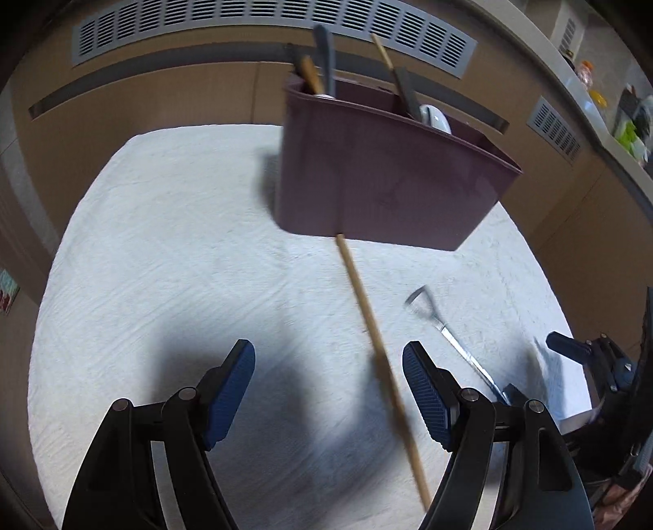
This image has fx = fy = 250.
Operator: The spot at pixel (389, 448) is how far from the camera? Report lengths in centimeters. Number only.
Robot: 11.3
Operator: am i right that the spot at pixel (424, 170) is further from camera than the spot at pixel (335, 426)
(Y/N)
Robot: Y
Operator: Work out how far the spot at pixel (286, 224) is from the spot at pixel (414, 473). Report lengths in centimeters. Number only.
Robot: 18.7
Operator: Depth to the spot at pixel (414, 473), please. Report lengths in centimeters. Number only.
Robot: 10.5
Operator: Is the spot at pixel (143, 383) less than 18 centimetres out from the lens? (Y/N)
Robot: Y
Operator: Using depth, how far is the spot at pixel (389, 448) from the spot at pixel (487, 230)? Report lengths in centimeters. Number only.
Robot: 27.0
Operator: How far off is the spot at pixel (487, 230) from whoever took this picture? Report lengths in centimeters. Number only.
Robot: 26.4
